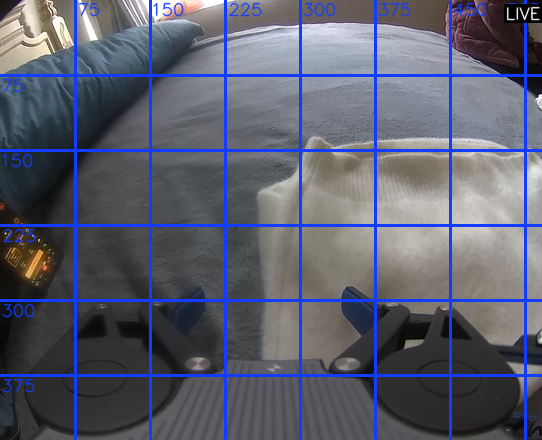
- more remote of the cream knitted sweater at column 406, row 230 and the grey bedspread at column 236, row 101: The grey bedspread.
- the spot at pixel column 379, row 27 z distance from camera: 0.673 m.
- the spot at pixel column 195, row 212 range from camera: 0.260 m.
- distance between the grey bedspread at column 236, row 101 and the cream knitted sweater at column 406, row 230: 0.347 m.
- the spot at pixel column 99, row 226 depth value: 0.276 m.
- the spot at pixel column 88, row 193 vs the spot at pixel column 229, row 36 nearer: The spot at pixel column 88, row 193.
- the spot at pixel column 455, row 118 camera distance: 0.297 m.
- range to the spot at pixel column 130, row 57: 0.442 m.
